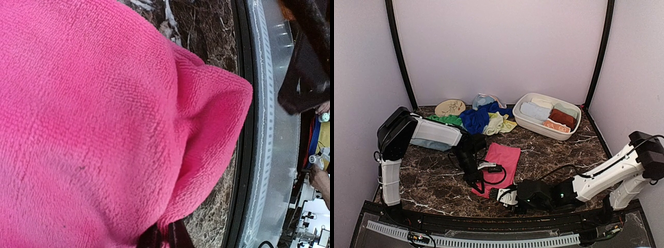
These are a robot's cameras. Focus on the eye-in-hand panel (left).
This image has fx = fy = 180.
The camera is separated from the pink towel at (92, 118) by 6.3 cm.
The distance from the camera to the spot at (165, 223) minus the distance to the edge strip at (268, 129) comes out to -14.5 cm.
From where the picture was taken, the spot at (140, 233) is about 6.9 cm away.
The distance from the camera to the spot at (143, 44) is 7.4 cm.
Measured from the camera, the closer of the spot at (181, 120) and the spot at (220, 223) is the spot at (181, 120).
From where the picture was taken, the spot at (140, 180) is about 7.0 cm away.
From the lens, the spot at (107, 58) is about 6.6 cm away.
